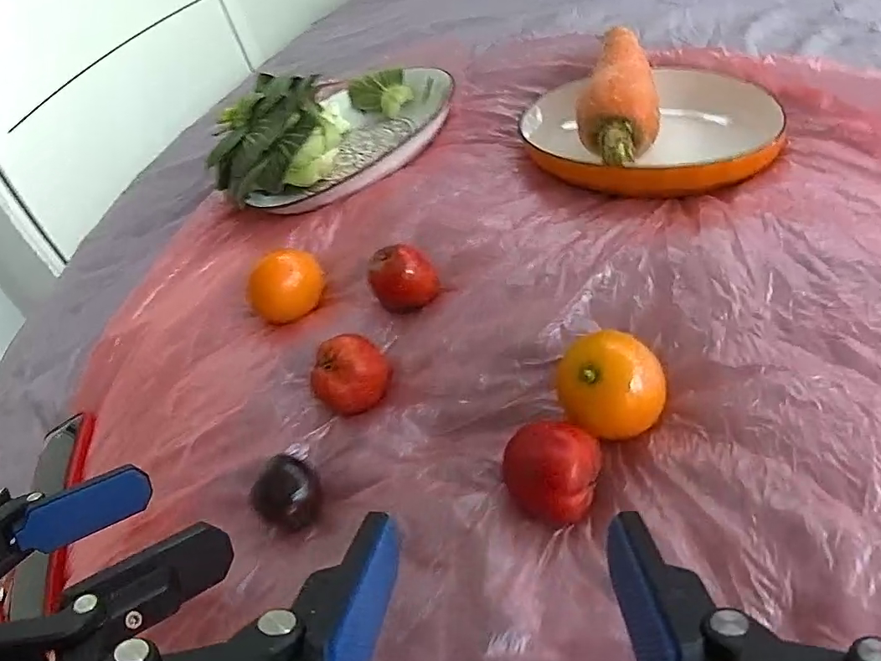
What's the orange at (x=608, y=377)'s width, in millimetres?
34 millimetres
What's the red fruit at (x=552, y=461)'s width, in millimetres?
30 millimetres
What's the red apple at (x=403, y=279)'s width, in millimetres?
29 millimetres
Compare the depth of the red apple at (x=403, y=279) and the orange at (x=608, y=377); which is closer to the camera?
the orange
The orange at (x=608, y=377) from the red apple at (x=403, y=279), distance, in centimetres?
11.1 centimetres
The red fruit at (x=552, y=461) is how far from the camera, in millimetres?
155 millimetres
